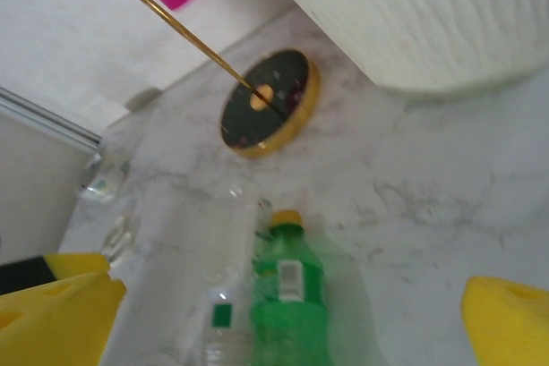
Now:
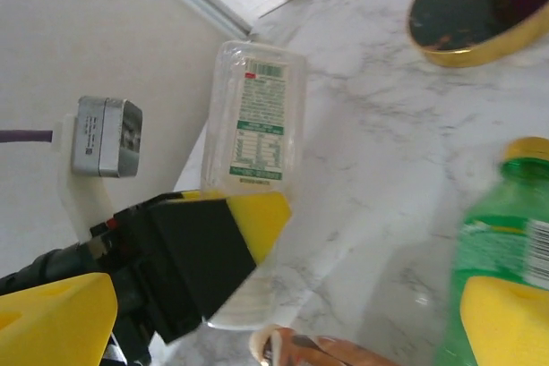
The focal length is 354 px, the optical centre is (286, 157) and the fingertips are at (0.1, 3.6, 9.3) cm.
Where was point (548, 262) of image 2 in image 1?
[290, 284]
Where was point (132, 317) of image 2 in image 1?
out of view
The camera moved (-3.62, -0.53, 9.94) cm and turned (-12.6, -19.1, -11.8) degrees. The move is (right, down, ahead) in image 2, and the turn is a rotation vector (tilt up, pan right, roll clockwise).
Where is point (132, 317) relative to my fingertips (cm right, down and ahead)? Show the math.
Same point in image 1: out of view, so can't triangulate
Estimated depth ≈ 15.6 cm
Right of the camera = (x - centre x) * depth / focal length = (132 - 286) * 15.6 / 354 = -6.8 cm
Down from the camera = (y - centre y) * depth / focal length = (317 - 157) * 15.6 / 354 = 7.1 cm
From the fingertips = (right, down, depth) - fingertips = (-6.8, 7.1, 15.6) - (0.1, 3.6, 9.3) = (-6.9, 3.5, 6.3) cm
Between the fingers? no
